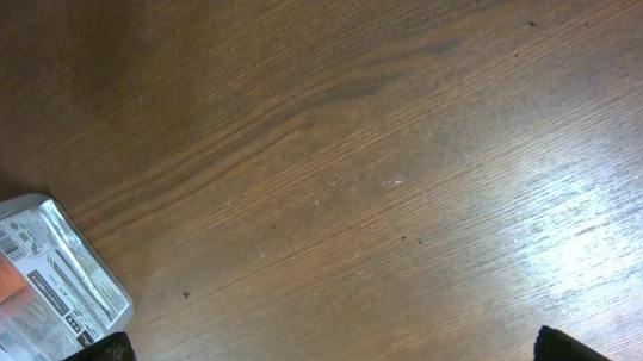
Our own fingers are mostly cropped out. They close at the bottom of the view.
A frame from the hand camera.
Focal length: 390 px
How far in the gripper's pointing direction does the container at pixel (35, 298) lie beyond the fingertips? Use centimeters.

10.3 cm along the approach axis.

In this wrist-cam shot, is the container right of the fingers? Write 1 for yes and 0 for no.

0

